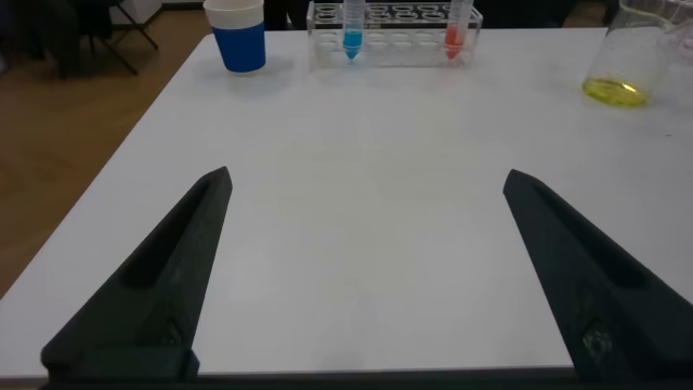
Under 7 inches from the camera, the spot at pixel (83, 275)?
no
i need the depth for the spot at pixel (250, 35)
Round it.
around 18 inches
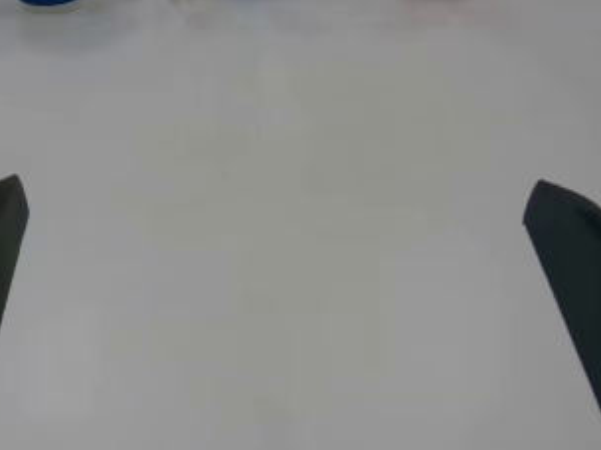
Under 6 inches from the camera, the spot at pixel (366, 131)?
no
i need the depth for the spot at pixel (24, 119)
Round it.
around 15 inches
